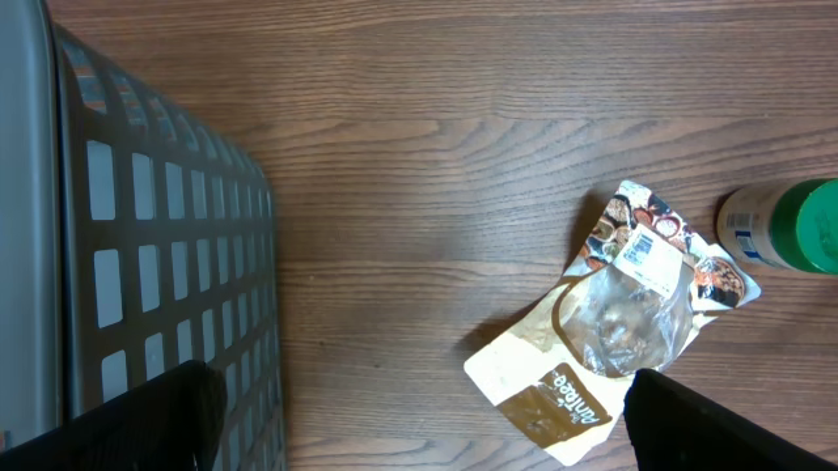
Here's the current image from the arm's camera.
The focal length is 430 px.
Query: How far forward of the tool tip is the bottle, along the tool axis? Write numbers in words.
Result: Eight inches.
Query: How far does the hand need to go straight ahead to be even with the white label at (650, 261)? Write numbers in words.
Result: Eight inches.
Query: Left of the end effector or right of it, where's the white label at (650, 261)?
Result: Right.
